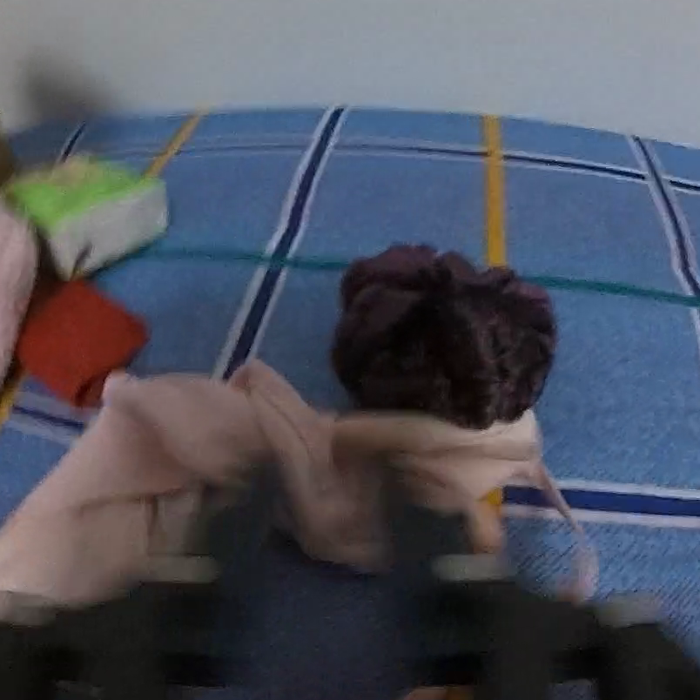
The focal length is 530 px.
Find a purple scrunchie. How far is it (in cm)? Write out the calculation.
Location: (433, 333)
Edges: (341, 317), (552, 356)
Span in pixels = √((552 - 341)² + (356 - 317)²) = 215 px
True span ≈ 5.7 cm
Depth = focal length · true span / span in pixels = 530 · 5.7 / 215 = 14.1 cm
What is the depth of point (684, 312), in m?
0.16
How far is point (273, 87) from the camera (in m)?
0.27
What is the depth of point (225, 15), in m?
0.24
